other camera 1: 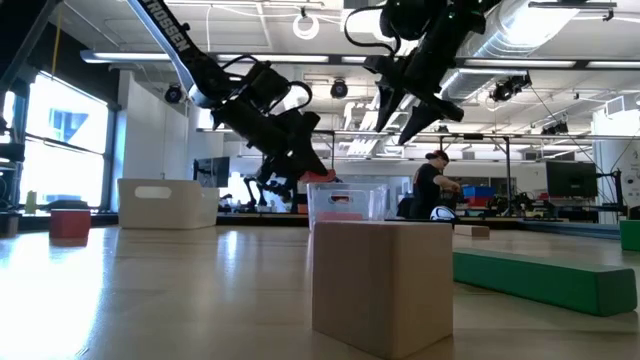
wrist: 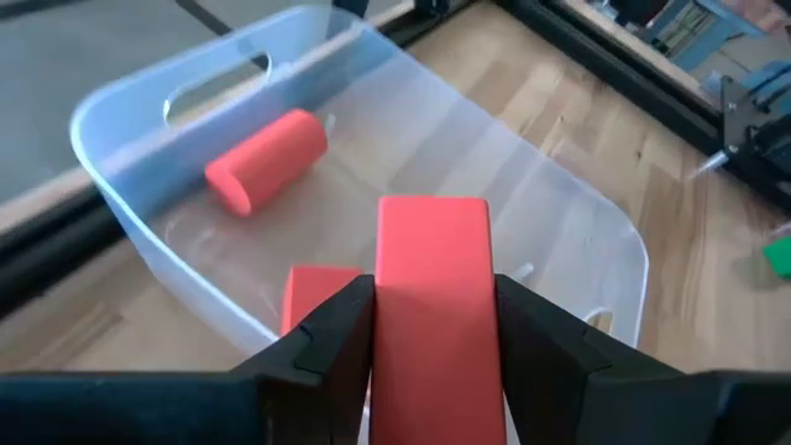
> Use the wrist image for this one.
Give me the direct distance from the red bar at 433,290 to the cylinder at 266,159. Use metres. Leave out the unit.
0.134
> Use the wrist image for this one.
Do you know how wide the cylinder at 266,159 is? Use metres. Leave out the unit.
0.031
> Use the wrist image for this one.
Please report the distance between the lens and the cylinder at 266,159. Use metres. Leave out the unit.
0.197
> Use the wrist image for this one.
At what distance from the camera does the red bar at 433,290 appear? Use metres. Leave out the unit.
0.096
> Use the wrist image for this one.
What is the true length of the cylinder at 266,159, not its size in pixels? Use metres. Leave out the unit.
0.066
